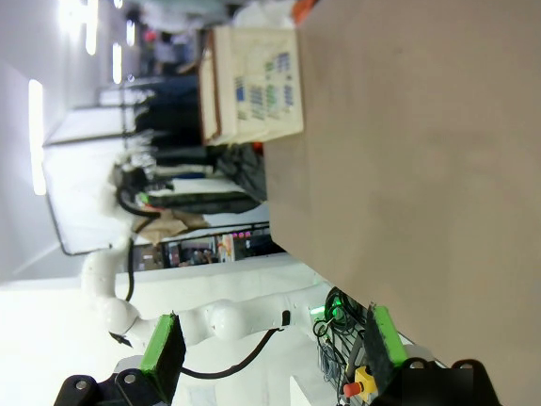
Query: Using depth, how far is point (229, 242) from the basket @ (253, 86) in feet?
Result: around 6.8 feet
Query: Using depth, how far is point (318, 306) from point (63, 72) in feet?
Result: around 11.7 feet
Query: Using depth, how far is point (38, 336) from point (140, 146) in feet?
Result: around 4.3 feet
